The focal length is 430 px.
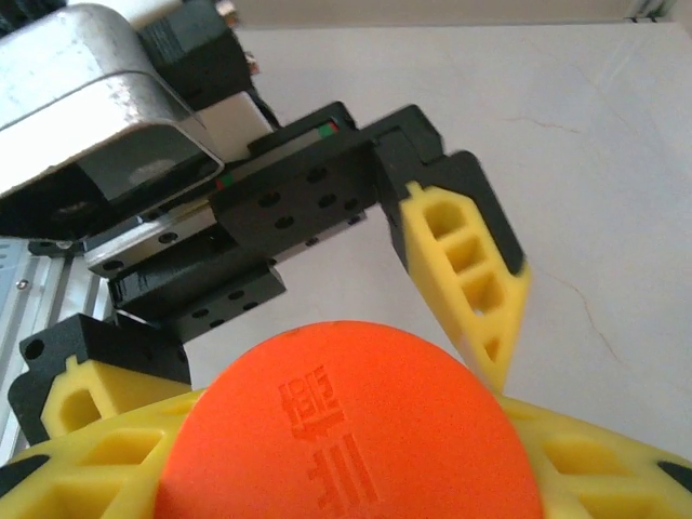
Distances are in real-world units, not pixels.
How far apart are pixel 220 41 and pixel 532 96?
53.4 cm

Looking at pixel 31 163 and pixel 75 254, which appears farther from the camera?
pixel 75 254

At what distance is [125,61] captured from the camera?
0.07 m

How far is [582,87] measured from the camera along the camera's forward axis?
0.53 metres

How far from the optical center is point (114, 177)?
0.08 metres

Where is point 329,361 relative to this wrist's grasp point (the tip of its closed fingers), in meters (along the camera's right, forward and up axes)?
(-0.003, -0.033, 0.019)

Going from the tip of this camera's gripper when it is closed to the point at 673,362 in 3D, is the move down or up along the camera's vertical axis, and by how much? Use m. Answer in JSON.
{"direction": "down", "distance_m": 0.056}

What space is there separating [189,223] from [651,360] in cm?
40.3

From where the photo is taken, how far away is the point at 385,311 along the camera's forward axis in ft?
1.24

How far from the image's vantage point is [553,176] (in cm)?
45.9

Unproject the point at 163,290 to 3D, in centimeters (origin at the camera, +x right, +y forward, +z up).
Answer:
(-6.1, 14.4, -1.0)

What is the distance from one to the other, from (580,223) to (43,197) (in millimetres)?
463

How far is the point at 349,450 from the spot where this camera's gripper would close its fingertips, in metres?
0.04

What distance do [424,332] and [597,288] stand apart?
17.4 centimetres

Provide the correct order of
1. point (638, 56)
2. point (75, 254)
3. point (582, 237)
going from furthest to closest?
point (638, 56) > point (582, 237) > point (75, 254)

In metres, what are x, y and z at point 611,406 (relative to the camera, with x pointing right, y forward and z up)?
(0.219, 0.345, -0.120)

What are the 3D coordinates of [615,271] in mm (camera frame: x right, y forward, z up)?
(261, 405, -12)

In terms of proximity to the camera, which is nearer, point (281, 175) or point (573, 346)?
point (281, 175)

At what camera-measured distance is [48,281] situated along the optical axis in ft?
1.26

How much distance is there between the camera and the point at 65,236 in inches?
3.65

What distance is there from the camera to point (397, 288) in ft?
1.28

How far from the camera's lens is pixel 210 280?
0.15 meters

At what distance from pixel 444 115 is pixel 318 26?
241 millimetres

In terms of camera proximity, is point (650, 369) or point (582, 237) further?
point (582, 237)

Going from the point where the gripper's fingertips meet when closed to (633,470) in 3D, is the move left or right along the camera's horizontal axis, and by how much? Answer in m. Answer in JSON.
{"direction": "right", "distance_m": 0.041}

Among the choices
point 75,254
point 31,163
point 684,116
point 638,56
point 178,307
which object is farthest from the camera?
point 638,56

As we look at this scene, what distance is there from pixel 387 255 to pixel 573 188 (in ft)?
0.73
